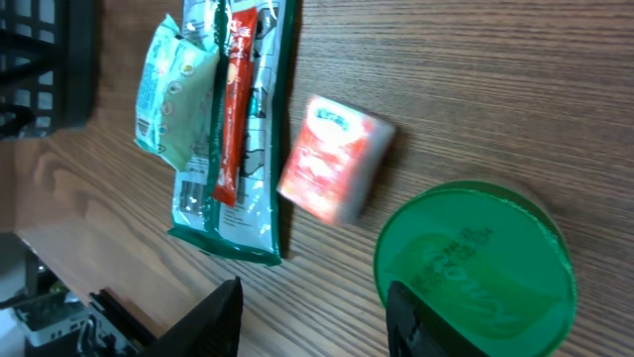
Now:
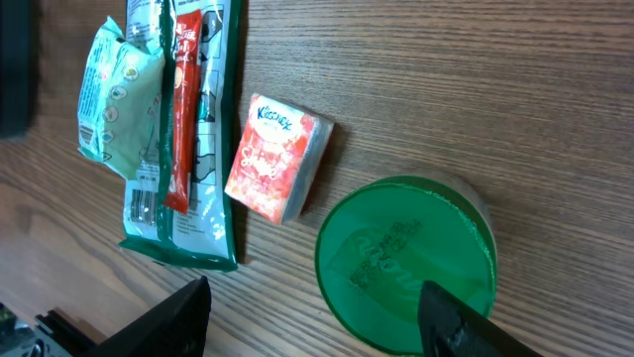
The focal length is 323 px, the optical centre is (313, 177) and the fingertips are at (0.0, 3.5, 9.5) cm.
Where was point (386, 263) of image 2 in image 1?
[451, 271]
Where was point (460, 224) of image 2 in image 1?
[538, 236]
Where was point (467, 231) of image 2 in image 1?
[545, 243]
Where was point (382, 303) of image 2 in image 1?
[444, 311]
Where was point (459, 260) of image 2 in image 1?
[534, 273]
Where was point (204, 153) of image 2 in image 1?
[254, 148]
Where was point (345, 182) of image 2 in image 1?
[397, 184]
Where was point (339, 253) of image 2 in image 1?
[399, 257]
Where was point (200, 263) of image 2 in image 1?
[244, 255]
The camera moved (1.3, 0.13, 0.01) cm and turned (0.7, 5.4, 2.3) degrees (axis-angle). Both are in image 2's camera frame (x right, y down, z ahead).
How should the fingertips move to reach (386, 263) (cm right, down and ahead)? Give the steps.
Same point in image 1: (451, 271)
Lens distortion: small
Corrected for the turn = (451, 271) rotated by (-0.7, -5.4, -2.3) degrees = (420, 267)
Shift in x = 420 - 386 = 34 px
Pixels from centre = 420 - 313 = 107 px
Depth = (focal length * move right - pixels from centre * move ahead) / shift = (323 * 1.3 - 107 * 0.01) / 34 = (419.9 - 1.07) / 34 = 418.83 / 34 = 12.3 cm
Right of the camera = (x - centre x) * depth / focal length = (386 - 313) * 12.3 / 323 = 2.8 cm
Down from the camera = (y - centre y) * depth / focal length = (263 - 177) * 12.3 / 323 = 3.3 cm
From the fingertips = (right, down, depth) - fingertips = (2.8, 3.3, 12.3) - (0.0, 3.5, 9.5) = (2.8, -0.2, 2.8) cm
Between the fingers? no
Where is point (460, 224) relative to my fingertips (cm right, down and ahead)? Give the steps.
Same point in image 1: (538, 236)
Lens distortion: small
Corrected for the turn = (538, 236) rotated by (-0.7, -5.4, -2.3) degrees = (498, 229)
Shift in x = 498 - 460 = 38 px
Pixels from centre = 498 - 313 = 185 px
Depth = (focal length * move right - pixels from centre * move ahead) / shift = (323 * 1.3 - 185 * 0.01) / 38 = (419.9 - 1.85) / 38 = 418.05 / 38 = 11.0 cm
Right of the camera = (x - centre x) * depth / focal length = (460 - 313) * 11.0 / 323 = 5.0 cm
Down from the camera = (y - centre y) * depth / focal length = (224 - 177) * 11.0 / 323 = 1.6 cm
From the fingertips = (right, down, depth) - fingertips = (5.0, 1.6, 11.0) - (0.0, 3.5, 9.5) = (5.0, -1.9, 1.5) cm
Between the fingers? no
